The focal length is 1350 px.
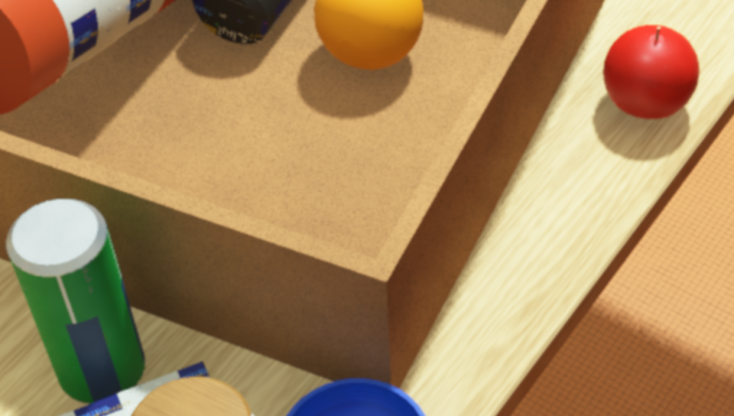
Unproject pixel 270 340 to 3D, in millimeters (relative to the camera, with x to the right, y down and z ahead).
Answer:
(-58, 80, 817)

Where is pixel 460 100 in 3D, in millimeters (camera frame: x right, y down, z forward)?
(67, -77, 968)

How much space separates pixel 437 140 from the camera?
3.095ft

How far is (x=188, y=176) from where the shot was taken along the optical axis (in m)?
0.930

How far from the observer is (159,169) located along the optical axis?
93.5cm

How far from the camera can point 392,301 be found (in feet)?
2.428

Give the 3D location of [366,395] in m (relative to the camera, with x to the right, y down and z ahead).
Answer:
(0.000, 0.110, 0.792)

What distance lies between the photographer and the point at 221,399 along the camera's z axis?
0.698 meters

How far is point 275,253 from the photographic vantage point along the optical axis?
74.5 centimetres

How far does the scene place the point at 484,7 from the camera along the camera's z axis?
40.62 inches

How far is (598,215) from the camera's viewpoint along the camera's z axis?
89.7 cm

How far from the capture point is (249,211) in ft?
2.978
